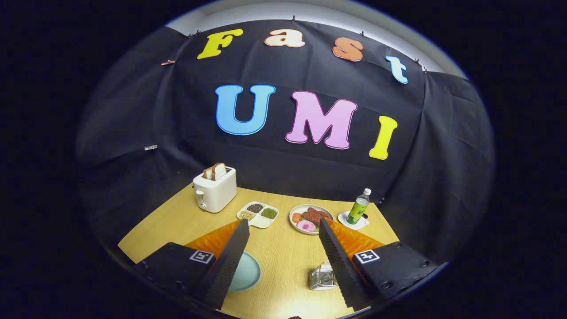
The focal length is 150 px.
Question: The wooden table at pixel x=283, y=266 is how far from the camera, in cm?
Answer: 35.7 cm

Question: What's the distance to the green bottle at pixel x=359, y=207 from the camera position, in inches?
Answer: 20.7 in

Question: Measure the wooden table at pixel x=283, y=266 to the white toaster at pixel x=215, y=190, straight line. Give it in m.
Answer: 0.431 m

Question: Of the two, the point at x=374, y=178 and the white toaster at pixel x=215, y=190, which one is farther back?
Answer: the point at x=374, y=178

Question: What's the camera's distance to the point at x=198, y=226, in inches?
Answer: 18.9 in

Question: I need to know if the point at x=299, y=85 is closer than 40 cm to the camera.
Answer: nope

